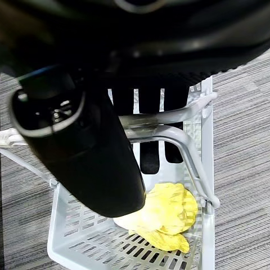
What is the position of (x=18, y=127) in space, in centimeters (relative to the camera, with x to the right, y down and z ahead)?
(-4.1, -0.2, 6.1)

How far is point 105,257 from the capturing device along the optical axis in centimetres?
26.6

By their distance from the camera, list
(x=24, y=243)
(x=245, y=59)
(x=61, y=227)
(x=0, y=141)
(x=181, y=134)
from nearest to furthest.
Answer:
1. (x=245, y=59)
2. (x=181, y=134)
3. (x=0, y=141)
4. (x=61, y=227)
5. (x=24, y=243)

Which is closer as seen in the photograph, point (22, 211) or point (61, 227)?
point (61, 227)

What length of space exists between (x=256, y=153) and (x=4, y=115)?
111.9 centimetres

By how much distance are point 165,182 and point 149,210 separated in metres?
0.093

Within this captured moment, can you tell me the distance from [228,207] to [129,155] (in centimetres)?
59.6

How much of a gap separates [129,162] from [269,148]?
2.342 ft

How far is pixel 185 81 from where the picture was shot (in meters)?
0.069

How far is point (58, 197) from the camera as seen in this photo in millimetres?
296

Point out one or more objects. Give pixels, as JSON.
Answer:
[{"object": "basket handle", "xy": [181, 140]}]

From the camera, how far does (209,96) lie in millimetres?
152

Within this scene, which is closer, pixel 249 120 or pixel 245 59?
pixel 245 59

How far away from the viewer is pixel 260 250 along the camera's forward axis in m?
0.477

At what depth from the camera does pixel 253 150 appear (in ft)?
1.982

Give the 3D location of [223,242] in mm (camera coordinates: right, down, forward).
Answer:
(269, 326, 501)

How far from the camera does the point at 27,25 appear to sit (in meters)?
0.044

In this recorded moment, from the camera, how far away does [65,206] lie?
0.304m
